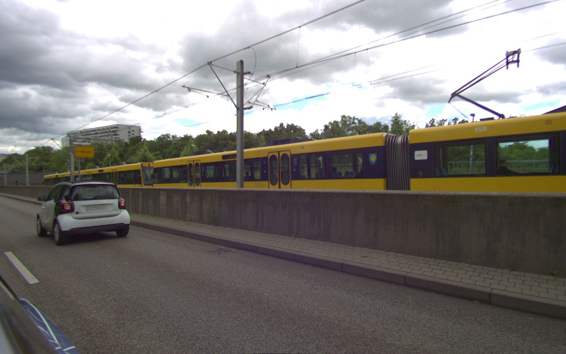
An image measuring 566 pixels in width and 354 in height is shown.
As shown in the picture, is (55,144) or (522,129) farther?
(55,144)

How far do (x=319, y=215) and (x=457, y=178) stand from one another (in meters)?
5.95

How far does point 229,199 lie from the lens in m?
8.22

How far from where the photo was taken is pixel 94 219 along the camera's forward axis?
642cm

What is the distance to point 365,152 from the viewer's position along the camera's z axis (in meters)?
14.1

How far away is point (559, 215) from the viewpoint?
381 cm

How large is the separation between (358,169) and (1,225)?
1378 centimetres

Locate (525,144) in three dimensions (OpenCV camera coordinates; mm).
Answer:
(8723, -1064, 10386)

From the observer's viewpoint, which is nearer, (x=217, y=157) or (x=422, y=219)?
(x=422, y=219)

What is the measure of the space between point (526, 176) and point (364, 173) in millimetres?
5635

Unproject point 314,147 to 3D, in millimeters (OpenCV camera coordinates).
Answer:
(1599, -1219, 12991)

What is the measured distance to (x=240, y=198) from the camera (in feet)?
25.9

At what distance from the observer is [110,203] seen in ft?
21.9

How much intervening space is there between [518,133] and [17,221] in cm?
1815

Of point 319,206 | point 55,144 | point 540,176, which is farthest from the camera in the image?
point 55,144

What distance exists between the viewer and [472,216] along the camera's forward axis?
4.43 metres

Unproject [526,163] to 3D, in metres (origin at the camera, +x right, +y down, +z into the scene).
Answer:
(8.66, -0.43, 10.29)

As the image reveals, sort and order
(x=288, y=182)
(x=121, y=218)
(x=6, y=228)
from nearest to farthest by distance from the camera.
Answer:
1. (x=121, y=218)
2. (x=6, y=228)
3. (x=288, y=182)

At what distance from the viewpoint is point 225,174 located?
18298mm

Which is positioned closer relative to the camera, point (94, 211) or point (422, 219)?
point (422, 219)

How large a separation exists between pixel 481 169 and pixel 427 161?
1599 millimetres

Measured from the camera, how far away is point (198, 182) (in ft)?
61.8

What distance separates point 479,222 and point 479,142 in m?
8.46
